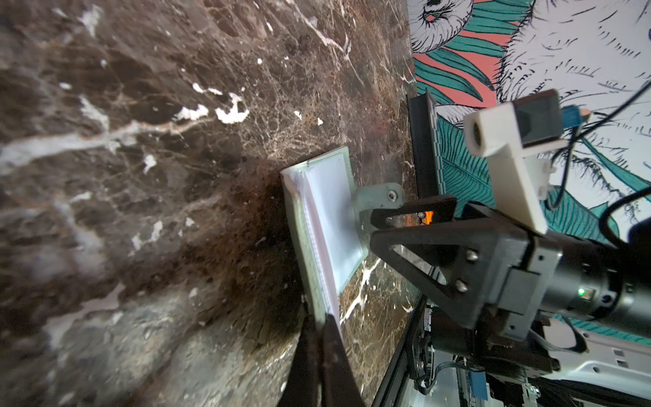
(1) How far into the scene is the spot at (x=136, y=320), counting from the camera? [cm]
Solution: 8.2 cm.
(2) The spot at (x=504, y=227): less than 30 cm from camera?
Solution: Yes.
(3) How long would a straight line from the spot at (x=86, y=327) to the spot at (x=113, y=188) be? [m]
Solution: 0.042 m.
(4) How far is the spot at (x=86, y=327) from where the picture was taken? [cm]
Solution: 7.2 cm.
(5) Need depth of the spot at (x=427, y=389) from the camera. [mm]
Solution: 339 mm.
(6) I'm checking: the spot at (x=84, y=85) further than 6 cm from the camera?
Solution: Yes.
